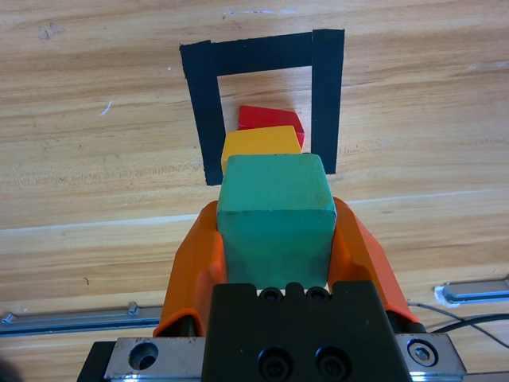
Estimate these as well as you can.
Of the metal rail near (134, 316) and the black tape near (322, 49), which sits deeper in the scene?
The metal rail is the farther one.
